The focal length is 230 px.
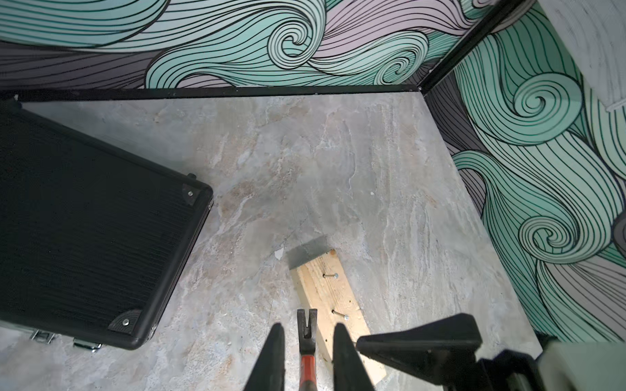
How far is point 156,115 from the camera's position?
0.404 metres

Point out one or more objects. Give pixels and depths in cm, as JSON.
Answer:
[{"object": "block", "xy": [326, 286], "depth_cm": 37.1}]

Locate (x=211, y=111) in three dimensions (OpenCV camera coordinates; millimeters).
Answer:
(-196, -151, 442)

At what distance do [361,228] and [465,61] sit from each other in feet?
1.771

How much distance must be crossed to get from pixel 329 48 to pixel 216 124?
0.963 ft

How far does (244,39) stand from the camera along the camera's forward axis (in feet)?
1.393

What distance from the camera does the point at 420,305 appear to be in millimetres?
473

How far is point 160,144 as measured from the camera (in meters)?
0.390

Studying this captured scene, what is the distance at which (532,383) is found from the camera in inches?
5.54

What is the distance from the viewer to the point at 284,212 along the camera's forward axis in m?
0.428

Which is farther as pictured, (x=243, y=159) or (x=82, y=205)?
(x=243, y=159)

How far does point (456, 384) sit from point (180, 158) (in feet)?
1.471

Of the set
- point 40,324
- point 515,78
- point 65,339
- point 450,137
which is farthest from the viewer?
point 450,137

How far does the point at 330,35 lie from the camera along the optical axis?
1.591ft

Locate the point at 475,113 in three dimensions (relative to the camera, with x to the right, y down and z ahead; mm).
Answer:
(445, -211, 646)

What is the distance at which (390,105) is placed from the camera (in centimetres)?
63.4

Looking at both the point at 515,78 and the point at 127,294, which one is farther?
the point at 515,78

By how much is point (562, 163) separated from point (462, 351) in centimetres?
60.3
